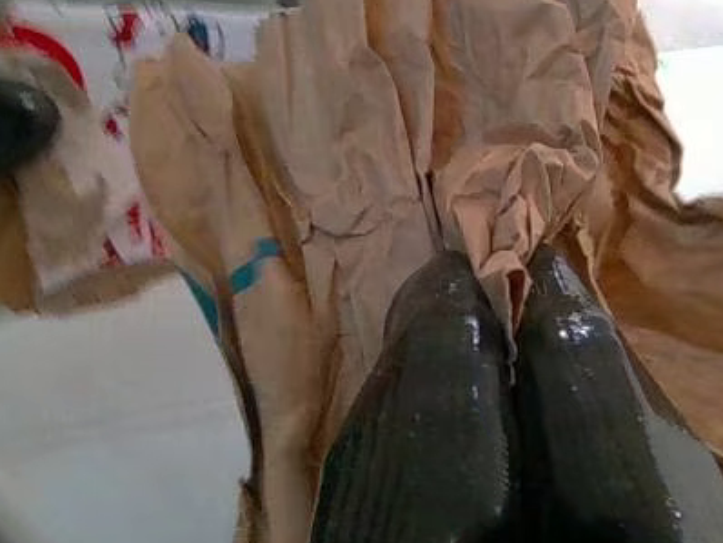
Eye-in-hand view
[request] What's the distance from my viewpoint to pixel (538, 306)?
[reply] Around 3.0 inches.
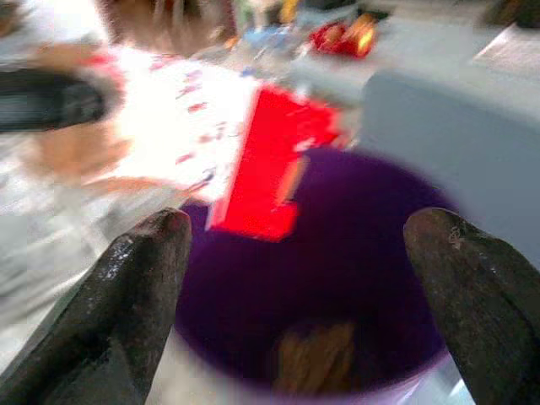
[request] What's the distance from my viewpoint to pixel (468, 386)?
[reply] Around 3.0 inches.
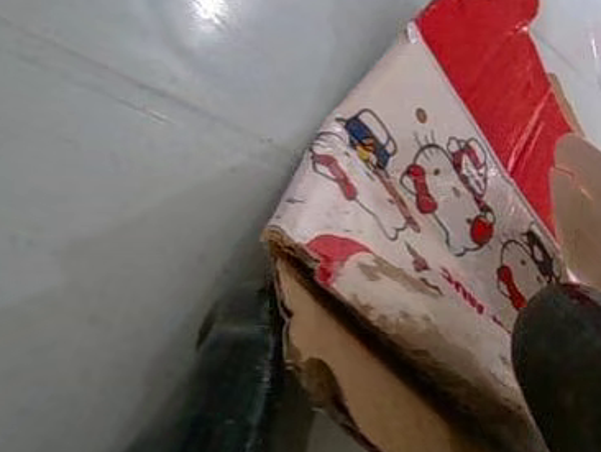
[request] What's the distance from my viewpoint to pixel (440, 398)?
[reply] Around 3.8 inches.
